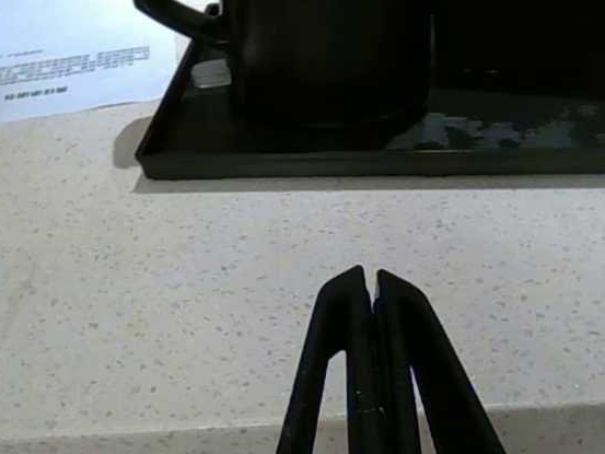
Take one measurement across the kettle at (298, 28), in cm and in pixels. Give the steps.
True size ≈ 16.2 cm
Edge pixels: (170, 28), (429, 28)
Size in the image = 429 - 170 = 259 px
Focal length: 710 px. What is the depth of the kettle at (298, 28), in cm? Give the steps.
Depth = focal length × true size / size in the image = 710 × 16.2 / 259 = 44.4 cm
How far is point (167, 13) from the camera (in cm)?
43.7
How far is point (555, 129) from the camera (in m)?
0.436
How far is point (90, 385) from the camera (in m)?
0.317
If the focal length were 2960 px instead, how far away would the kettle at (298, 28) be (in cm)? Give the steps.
Depth = focal length × true size / size in the image = 2960 × 16.2 / 259 = 185.1 cm
